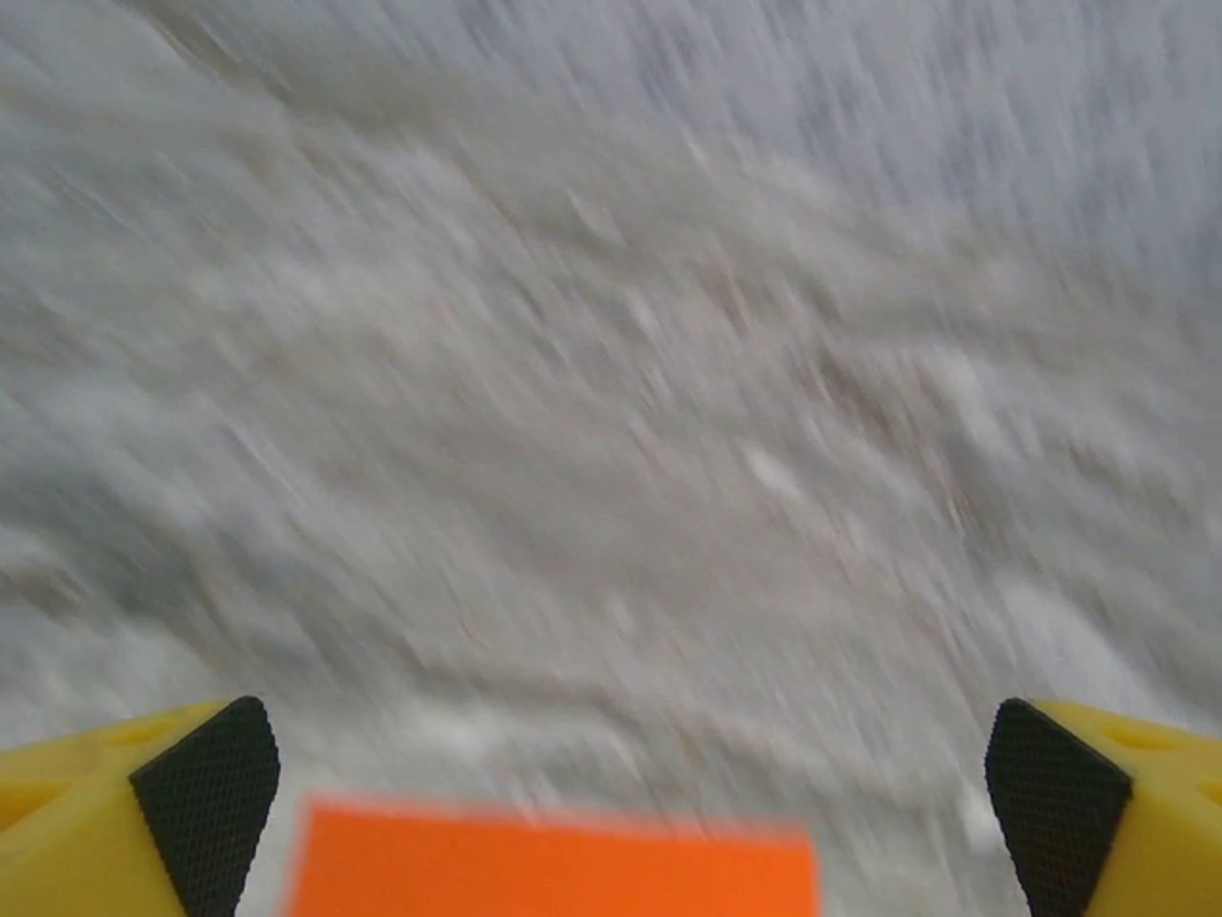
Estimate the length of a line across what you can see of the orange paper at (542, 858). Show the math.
Real span ≈ 18.8 cm
Edge pixels: (300, 858), (814, 858)
Apparent span = 814 - 300 = 514 px
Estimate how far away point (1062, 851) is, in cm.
7.9
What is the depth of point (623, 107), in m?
0.50
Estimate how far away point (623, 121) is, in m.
0.49
